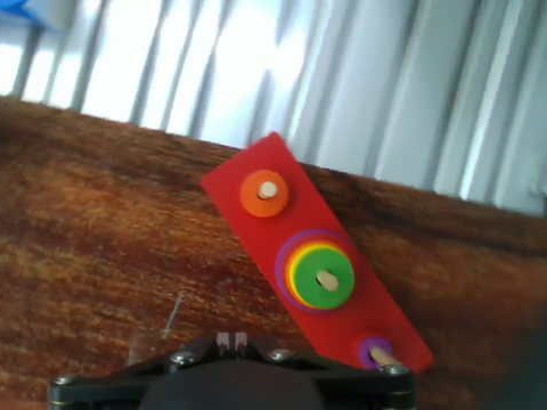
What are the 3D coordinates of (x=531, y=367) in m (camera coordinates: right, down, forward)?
(0.169, 0.107, 0.352)

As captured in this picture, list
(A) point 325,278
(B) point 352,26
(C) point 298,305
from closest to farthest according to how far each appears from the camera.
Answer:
(A) point 325,278 < (C) point 298,305 < (B) point 352,26

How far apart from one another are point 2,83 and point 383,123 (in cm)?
25.3

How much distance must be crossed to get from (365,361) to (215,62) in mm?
214

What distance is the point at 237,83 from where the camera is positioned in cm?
34.1

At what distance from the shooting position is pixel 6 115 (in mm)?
329

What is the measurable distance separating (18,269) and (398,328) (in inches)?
9.77

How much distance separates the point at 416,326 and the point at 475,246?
65mm

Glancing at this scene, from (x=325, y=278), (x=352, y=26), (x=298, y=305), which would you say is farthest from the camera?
(x=352, y=26)

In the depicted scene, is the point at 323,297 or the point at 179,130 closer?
the point at 323,297

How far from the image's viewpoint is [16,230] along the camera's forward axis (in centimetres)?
32.9

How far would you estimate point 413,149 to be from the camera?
34.7 centimetres

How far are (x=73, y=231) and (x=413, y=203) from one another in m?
0.22

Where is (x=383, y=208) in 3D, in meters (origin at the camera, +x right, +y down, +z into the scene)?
(0.072, 0.003, 0.344)

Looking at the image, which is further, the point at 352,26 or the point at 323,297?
the point at 352,26

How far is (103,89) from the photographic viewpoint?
0.34 metres

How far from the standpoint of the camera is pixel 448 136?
349 millimetres

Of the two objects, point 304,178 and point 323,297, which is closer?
point 323,297

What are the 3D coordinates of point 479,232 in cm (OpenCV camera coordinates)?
(13.4, 1.8, 34.8)

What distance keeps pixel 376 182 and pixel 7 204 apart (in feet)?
0.80

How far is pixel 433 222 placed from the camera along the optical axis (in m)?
0.35

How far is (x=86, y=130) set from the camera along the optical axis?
0.33 meters

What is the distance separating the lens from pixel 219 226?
0.34 metres
